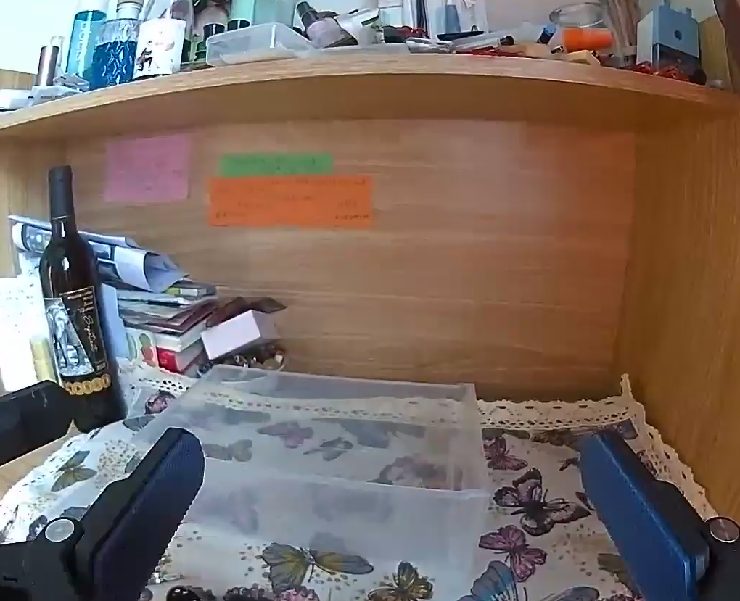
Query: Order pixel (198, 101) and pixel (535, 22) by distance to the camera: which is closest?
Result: Pixel (198, 101).
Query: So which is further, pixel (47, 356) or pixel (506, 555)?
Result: Pixel (47, 356) is further.
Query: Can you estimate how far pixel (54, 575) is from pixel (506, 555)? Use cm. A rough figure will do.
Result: I get 31 centimetres.
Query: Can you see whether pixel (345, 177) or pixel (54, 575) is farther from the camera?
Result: That's pixel (345, 177).
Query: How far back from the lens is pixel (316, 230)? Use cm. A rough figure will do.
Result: 52 centimetres or so.
